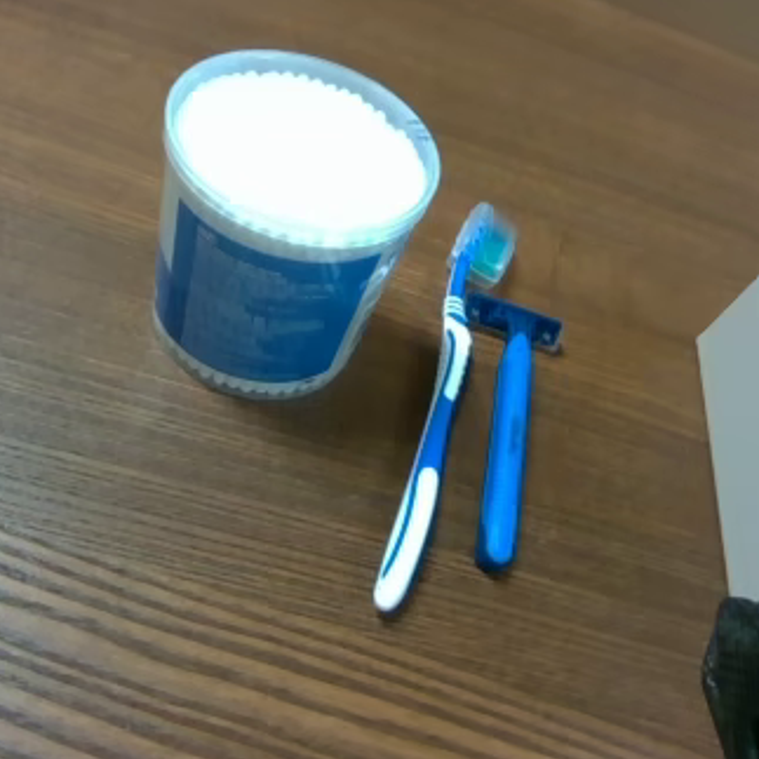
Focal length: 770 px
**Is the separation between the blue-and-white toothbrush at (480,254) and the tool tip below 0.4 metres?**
Yep

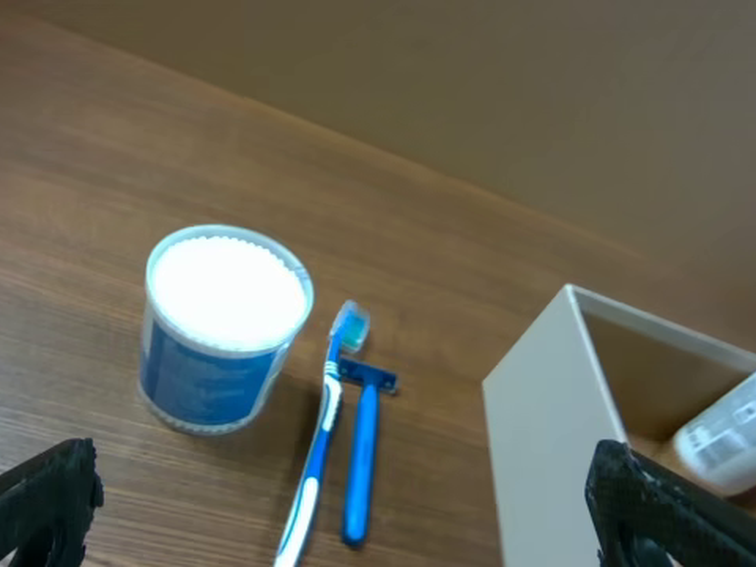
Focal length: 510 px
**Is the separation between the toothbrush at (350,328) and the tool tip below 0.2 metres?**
Nope

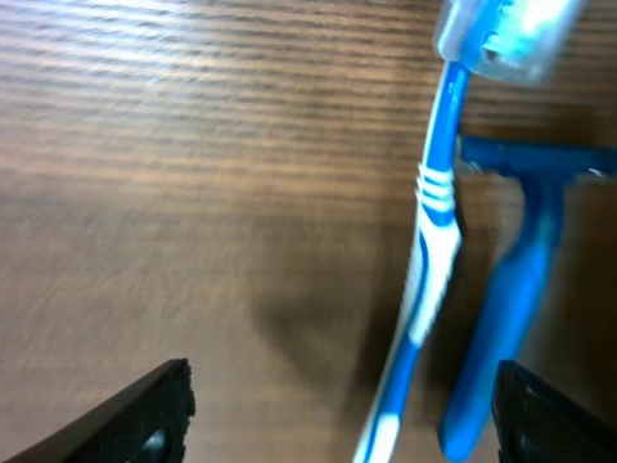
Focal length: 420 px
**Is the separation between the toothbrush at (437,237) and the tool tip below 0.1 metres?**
Yep

